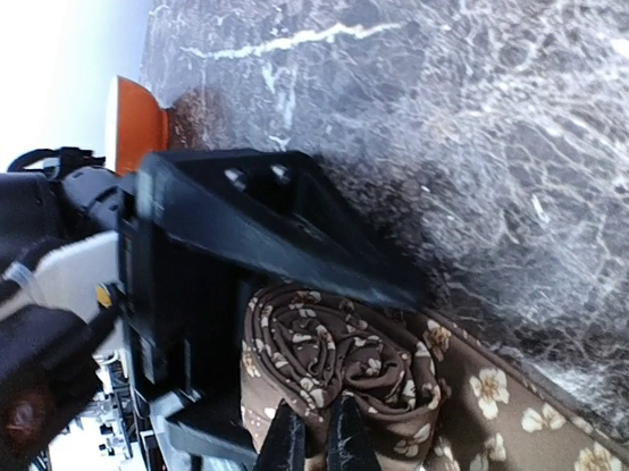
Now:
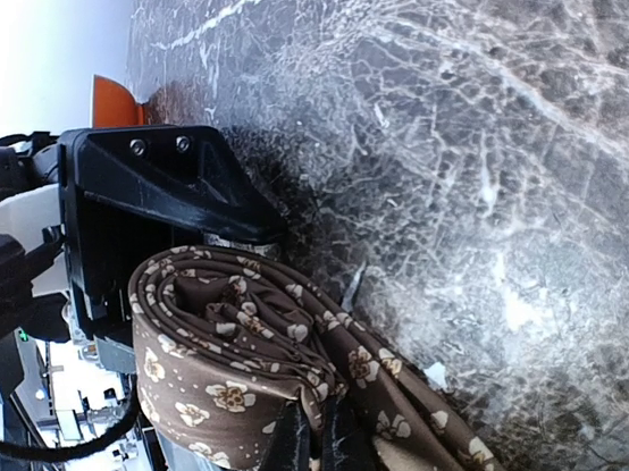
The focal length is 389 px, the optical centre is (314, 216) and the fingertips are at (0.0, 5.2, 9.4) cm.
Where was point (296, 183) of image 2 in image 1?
[416, 250]
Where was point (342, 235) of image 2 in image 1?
[474, 313]
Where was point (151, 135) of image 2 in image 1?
[247, 164]
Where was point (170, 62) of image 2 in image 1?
[213, 74]
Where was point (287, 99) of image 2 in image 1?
[409, 159]
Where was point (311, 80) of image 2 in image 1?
[447, 147]
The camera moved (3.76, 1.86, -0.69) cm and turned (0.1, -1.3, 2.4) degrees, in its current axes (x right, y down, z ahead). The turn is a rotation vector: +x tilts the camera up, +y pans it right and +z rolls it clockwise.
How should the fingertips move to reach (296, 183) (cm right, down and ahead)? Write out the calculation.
Match in image 1: (416, 250)
Lens distortion: small
Without the rotation = (416, 250) rotated by (-0.1, 1.3, -2.4) degrees = (427, 246)
Shift in x = 427 − 296 = 131 px
Pixels from centre = 427 − 314 = 113 px
Depth = (focal length × move right − pixels from centre × move ahead) ÷ shift = (389 × 3.76 − 113 × (-0.69)) ÷ 131 = (1462.64 − (-77.97)) ÷ 131 = 1540.61 ÷ 131 = 11.8 cm
Right of the camera = (x − centre x) × depth ÷ focal length = (296 − 314) × 11.8 ÷ 389 = -0.5 cm
Down from the camera = (y − centre y) × depth ÷ focal length = (183 − 216) × 11.8 ÷ 389 = -1.0 cm
Offset = (right, down, depth) − fingertips = (-0.5, -1.0, 11.8) − (0.0, 5.2, 9.4) = (-0.5, -6.2, 2.4) cm
Would the fingertips close on that exact spot? no
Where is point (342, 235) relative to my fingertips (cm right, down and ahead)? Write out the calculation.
Match in image 1: (474, 313)
Lens distortion: too large to triangulate
Depth by eye ≈ 9.8 cm
Right of the camera = (x − centre x) × depth ÷ focal length = (342 − 314) × 9.8 ÷ 389 = 0.7 cm
Down from the camera = (y − centre y) × depth ÷ focal length = (235 − 216) × 9.8 ÷ 389 = 0.5 cm
Offset = (right, down, depth) − fingertips = (0.7, 0.5, 9.8) − (0.0, 5.2, 9.4) = (0.7, -4.7, 0.4) cm
Would the fingertips close on that exact spot? no
